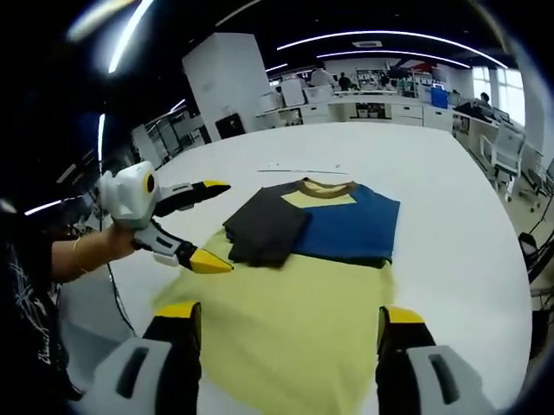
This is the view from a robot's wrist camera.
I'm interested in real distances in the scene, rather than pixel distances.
The spot at pixel [386, 240] and the spot at pixel [285, 350] are 0.211 meters apart.
The distance from the camera to the spot at pixel [285, 350] is 0.176 meters.
Along the optical axis, the spot at pixel [143, 155] is offset behind the spot at pixel [211, 73] by 2.207 meters.
Going straight from the spot at pixel [143, 155] to the spot at pixel [225, 331] covers 6.509 meters.
The spot at pixel [386, 240] appears at a camera distance of 0.250 meters.
Of the spot at pixel [225, 331] and the spot at pixel [342, 177], the one with the larger depth is the spot at pixel [342, 177].
The camera is separated from the spot at pixel [257, 311] by 0.225 meters.
The distance separating the spot at pixel [342, 177] and the spot at pixel [257, 311] is roughly 0.357 meters.
